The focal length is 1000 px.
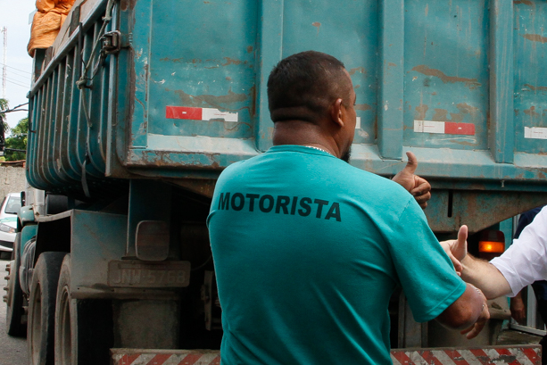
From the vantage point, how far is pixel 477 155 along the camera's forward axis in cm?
489

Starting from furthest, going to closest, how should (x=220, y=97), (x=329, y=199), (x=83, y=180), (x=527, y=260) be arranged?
(x=83, y=180), (x=220, y=97), (x=527, y=260), (x=329, y=199)

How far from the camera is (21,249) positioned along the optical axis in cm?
972

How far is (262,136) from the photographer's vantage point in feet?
14.9

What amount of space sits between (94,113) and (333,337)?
11.0 feet

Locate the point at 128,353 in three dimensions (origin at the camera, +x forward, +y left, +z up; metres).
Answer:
(4.66, 0.66, -0.78)

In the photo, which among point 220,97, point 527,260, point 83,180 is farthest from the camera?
point 83,180

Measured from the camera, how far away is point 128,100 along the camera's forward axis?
4436 mm

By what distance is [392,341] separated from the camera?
5134mm

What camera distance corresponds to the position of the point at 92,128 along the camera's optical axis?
526 centimetres

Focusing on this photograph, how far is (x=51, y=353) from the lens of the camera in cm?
669

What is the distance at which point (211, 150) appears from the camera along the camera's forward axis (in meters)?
4.49

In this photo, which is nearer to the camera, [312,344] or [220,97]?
[312,344]

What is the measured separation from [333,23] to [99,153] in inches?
53.0

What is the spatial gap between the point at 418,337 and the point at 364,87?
1346 millimetres

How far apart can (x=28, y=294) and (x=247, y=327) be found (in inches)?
251

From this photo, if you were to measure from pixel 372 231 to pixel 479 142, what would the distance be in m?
2.94

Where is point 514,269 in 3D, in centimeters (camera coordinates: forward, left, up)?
(299, -73, -26)

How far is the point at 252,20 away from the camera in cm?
461

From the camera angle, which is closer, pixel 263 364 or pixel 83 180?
pixel 263 364

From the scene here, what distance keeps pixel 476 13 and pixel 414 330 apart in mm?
1635

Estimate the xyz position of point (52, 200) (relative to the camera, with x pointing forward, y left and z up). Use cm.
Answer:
(826, 179, -14)

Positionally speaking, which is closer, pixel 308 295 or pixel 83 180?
pixel 308 295
